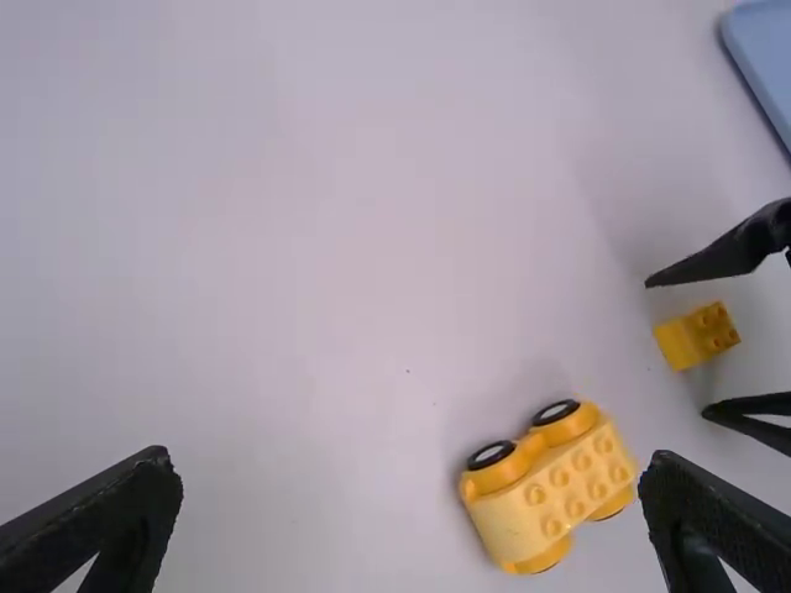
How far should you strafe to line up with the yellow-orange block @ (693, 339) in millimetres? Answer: right: 188
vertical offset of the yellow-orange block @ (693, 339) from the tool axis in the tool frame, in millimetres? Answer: down: 88
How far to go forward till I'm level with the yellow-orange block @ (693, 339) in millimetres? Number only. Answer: 200
